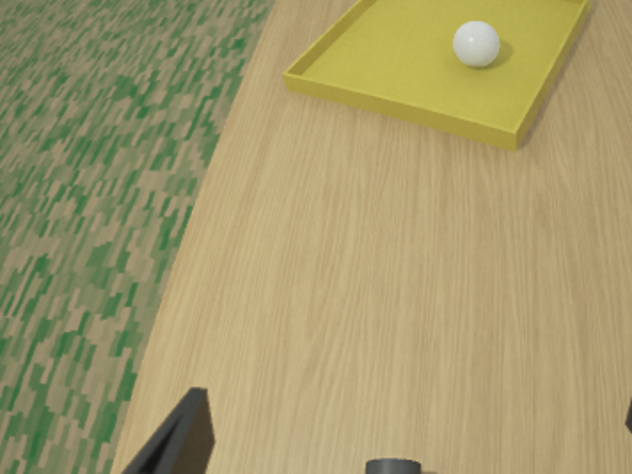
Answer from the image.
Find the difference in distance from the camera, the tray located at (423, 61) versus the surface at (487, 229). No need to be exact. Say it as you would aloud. Eleven centimetres
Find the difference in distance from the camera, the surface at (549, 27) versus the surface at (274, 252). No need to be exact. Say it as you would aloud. Six centimetres
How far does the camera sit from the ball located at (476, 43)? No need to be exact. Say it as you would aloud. Thirty-eight centimetres
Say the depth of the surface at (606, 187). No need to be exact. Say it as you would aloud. Thirty-one centimetres
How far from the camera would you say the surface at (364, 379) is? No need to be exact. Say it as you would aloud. Twenty-nine centimetres
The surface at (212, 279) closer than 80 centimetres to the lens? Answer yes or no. Yes
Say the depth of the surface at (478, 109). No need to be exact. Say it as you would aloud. Thirty-eight centimetres
